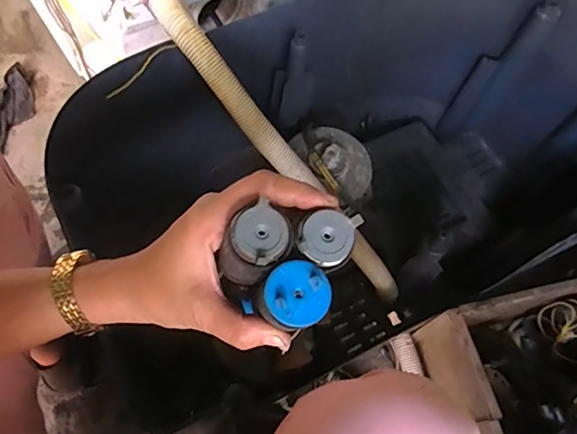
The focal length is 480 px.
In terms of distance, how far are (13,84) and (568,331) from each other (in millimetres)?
1082

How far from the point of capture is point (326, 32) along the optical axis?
0.71 m

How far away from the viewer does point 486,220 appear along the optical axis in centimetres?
87.4

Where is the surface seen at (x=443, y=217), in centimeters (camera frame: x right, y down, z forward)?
(27.0, 0.3, 88.0)

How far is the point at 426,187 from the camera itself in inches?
35.20

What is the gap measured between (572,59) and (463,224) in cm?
28.9

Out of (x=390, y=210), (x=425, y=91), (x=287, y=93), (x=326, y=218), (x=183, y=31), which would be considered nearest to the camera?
(x=326, y=218)

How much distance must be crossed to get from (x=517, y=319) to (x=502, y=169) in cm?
27.5

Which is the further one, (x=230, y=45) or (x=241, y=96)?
(x=230, y=45)

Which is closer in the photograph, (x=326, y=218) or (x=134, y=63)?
(x=326, y=218)

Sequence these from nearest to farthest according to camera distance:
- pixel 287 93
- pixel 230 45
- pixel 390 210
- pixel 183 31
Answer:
pixel 183 31
pixel 230 45
pixel 287 93
pixel 390 210

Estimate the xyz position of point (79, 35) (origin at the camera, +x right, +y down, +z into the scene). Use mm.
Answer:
(-386, -333, 889)

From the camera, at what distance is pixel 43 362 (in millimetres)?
619

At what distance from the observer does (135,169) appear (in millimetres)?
628

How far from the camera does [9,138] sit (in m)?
0.91

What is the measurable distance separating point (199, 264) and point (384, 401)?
156 millimetres

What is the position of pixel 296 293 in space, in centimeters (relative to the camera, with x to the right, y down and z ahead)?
(0.4, 3.9, 24.2)

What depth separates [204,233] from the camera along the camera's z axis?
0.27 m

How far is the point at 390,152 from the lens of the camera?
91.9cm

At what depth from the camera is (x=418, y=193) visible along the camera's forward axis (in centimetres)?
88.0

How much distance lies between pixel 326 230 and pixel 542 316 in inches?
26.86

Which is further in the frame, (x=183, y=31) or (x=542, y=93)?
(x=542, y=93)

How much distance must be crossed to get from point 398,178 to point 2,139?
753 millimetres
